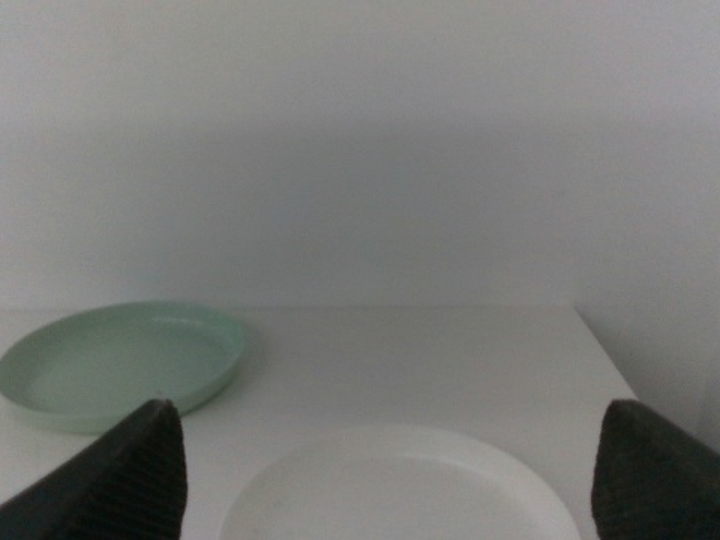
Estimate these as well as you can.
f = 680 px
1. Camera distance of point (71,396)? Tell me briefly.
505 millimeters.
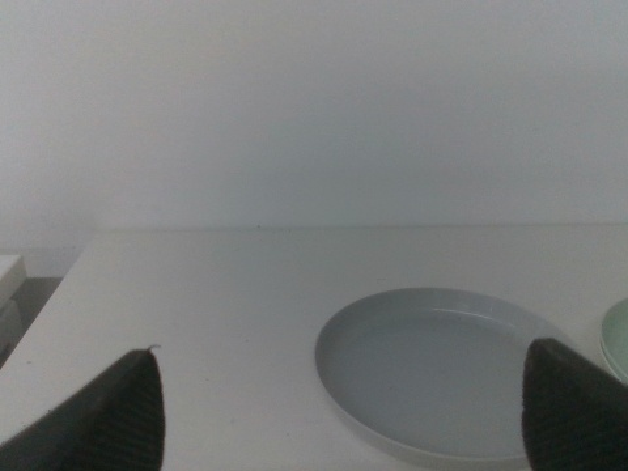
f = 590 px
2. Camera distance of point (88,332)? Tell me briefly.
460 millimeters.
